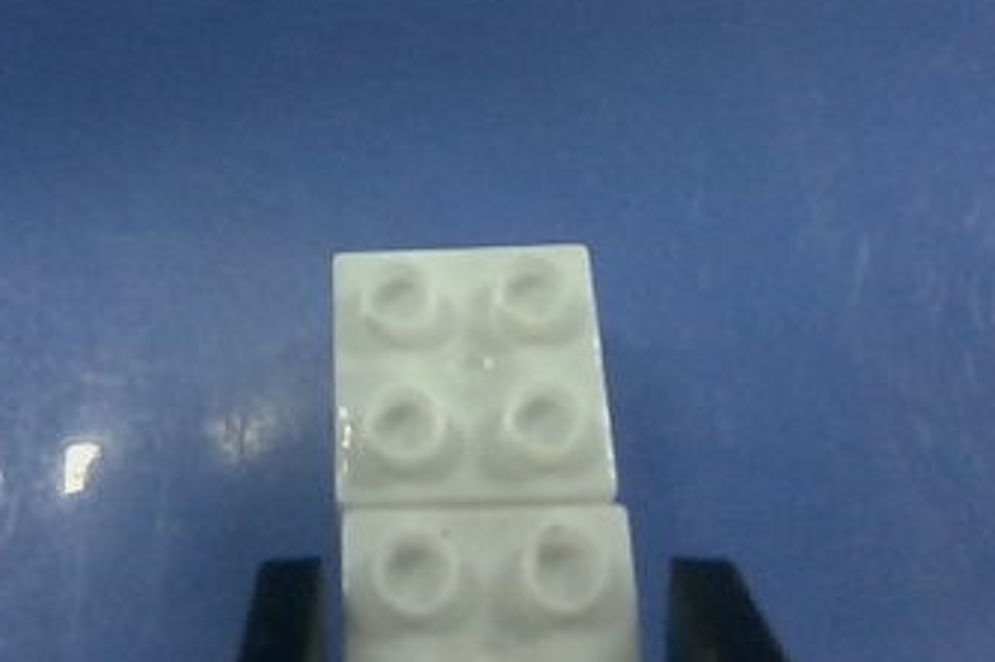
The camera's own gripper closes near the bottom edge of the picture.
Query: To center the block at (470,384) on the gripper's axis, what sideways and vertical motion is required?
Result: 0.1 in left; 1.2 in up
